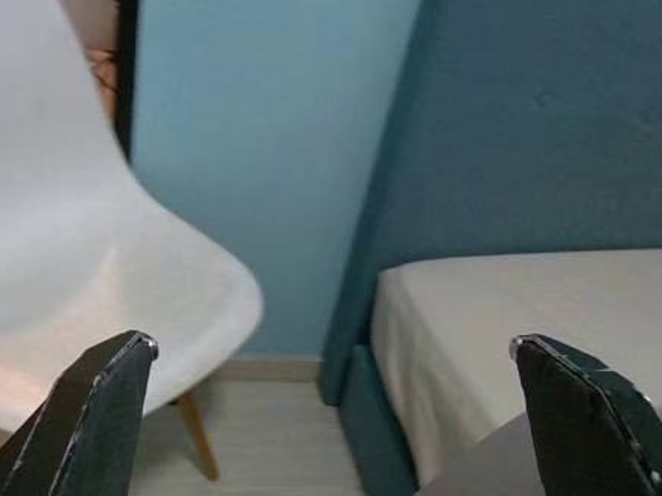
In this image, the depth of the point at (124, 251) is roughly 85.1 cm.
Seen from the camera, the point at (604, 90) lies at a depth of 97.7 cm.
Measured from the camera, the point at (173, 394) is 70.9 cm away.
The camera is separated from the point at (525, 0) by 88.6 cm.
The camera sees the point at (632, 391) at a depth of 8.7 cm.
